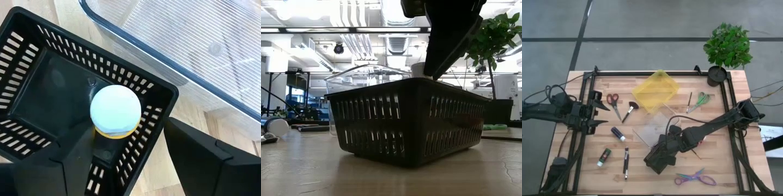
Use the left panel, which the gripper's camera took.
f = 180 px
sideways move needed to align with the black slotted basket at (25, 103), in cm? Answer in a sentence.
The lateral shift required before the jaws line up with the black slotted basket at (25, 103) is 11.1 centimeters left.
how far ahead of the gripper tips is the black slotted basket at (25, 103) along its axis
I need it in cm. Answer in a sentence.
Depth-wise, along the approach, the black slotted basket at (25, 103) lies in front of the fingers by 8.2 centimeters.
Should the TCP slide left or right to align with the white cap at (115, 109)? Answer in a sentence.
Relative to my fingers, the white cap at (115, 109) is on my left.
